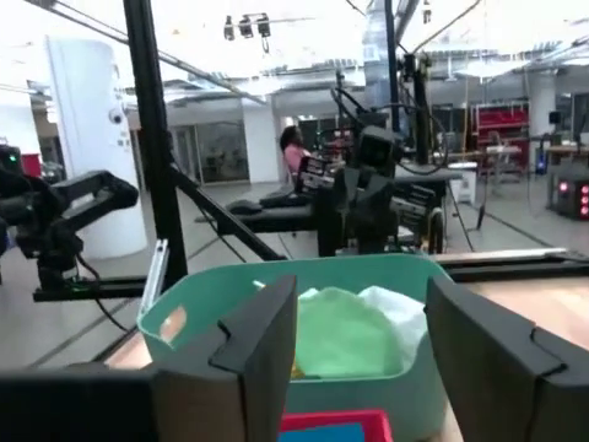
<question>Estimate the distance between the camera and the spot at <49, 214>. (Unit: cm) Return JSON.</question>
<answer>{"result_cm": 75.0}</answer>
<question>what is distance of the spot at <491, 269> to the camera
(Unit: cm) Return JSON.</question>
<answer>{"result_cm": 68.1}</answer>
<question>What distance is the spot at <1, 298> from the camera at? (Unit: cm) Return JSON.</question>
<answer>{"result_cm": 355.4}</answer>
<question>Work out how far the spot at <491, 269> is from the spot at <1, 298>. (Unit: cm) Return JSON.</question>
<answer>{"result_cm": 406.8}</answer>
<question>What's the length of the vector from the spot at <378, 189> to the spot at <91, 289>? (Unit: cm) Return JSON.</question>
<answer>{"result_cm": 59.9}</answer>
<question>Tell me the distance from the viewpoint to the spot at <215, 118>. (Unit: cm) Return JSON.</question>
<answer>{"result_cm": 505.1}</answer>
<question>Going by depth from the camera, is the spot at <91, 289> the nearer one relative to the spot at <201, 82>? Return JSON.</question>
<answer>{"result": true}</answer>
